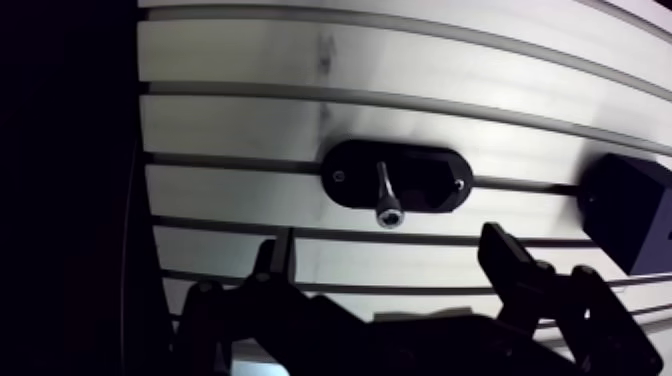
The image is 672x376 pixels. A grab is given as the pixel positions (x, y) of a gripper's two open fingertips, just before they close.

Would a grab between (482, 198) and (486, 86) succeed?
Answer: No

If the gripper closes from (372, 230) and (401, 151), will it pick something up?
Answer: Yes

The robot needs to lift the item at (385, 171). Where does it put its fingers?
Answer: [[425, 229], [431, 120]]

